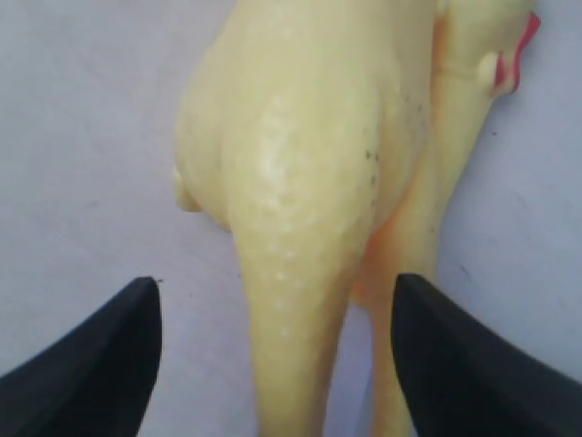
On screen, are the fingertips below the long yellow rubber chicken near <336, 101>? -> yes
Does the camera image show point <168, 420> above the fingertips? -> no
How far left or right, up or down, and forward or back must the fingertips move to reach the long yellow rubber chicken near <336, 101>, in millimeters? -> right by 14, then up by 51, then forward by 5
